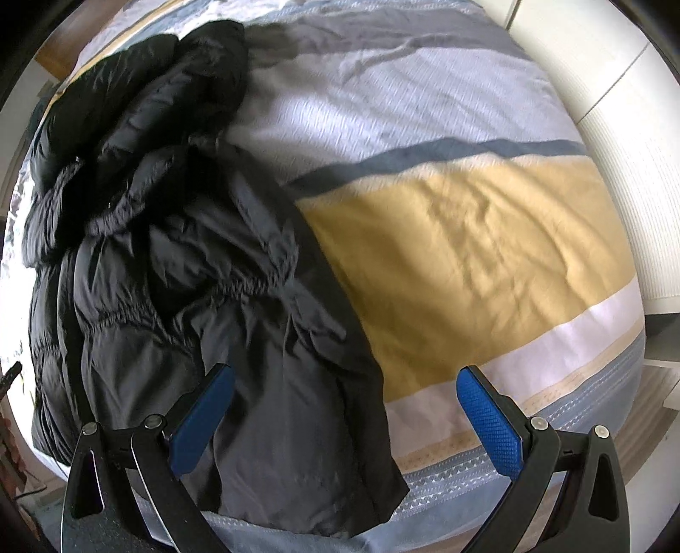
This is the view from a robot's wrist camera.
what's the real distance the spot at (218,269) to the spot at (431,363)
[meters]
0.257 meters or so.
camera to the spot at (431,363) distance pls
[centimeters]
I'd say 27.9 centimeters.
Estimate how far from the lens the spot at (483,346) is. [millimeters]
It's 275 millimeters away.
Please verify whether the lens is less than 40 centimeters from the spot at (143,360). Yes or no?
Yes.
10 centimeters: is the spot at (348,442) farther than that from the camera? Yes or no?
Yes.
